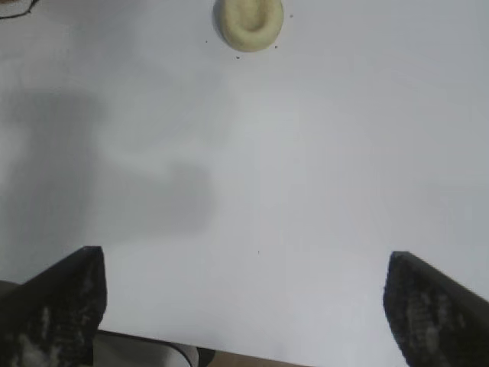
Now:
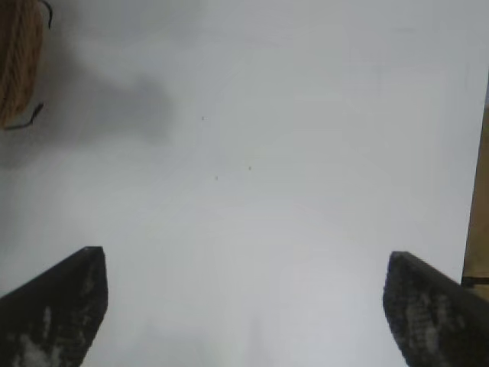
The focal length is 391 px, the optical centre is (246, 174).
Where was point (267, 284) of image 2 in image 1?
[293, 189]
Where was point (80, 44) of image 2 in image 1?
out of view
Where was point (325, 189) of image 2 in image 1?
[357, 80]
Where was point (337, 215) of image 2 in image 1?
[373, 109]
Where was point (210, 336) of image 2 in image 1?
[225, 250]
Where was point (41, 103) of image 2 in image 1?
out of view
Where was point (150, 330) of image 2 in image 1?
[152, 243]
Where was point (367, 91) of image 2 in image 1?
out of view
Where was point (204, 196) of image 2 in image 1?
[214, 90]
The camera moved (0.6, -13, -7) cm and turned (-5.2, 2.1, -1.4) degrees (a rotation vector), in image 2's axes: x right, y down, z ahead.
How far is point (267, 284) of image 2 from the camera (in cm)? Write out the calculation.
Same point in image 1: (293, 189)
Lens distortion: small
Without the rotation = (293, 189) rotated by (5.2, -2.1, 1.4) degrees = (279, 154)
Parallax in y = 154 - 284 = -130 px
Pixels from centre = 154 - 174 = -20 px
Depth = (focal length * move down - pixels from centre * move ahead) / parallax = (391 * (-13) - (-20) * (-7)) / (-130) = (-5083 - 140) / (-130) = -5223 / (-130) = 40.2 cm
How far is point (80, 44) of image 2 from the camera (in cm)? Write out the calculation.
Same point in image 1: out of view, so can't triangulate
Estimated depth ~ 42.2 cm
